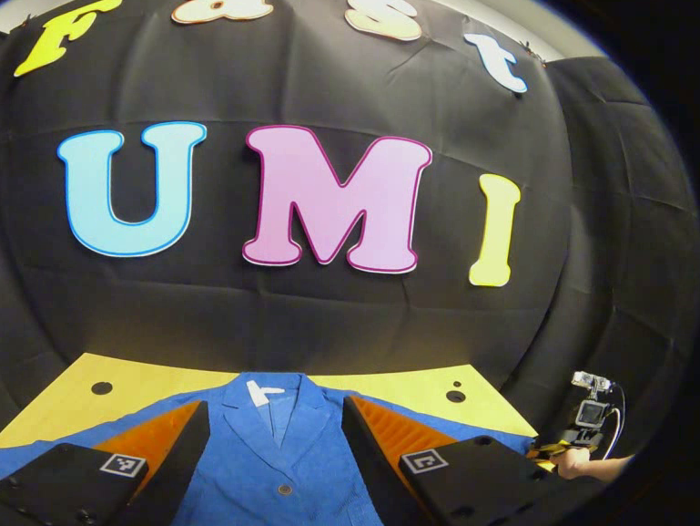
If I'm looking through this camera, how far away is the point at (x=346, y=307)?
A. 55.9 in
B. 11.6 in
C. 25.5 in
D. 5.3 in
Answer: C. 25.5 in
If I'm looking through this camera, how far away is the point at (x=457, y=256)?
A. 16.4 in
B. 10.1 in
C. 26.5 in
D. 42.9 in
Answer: C. 26.5 in
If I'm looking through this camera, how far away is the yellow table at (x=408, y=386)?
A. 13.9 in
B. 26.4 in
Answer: B. 26.4 in
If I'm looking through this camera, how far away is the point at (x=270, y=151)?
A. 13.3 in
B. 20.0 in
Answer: B. 20.0 in
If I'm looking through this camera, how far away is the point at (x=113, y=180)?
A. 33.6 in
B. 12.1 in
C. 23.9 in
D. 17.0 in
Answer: D. 17.0 in
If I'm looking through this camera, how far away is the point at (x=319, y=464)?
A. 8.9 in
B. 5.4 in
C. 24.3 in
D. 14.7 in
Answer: D. 14.7 in
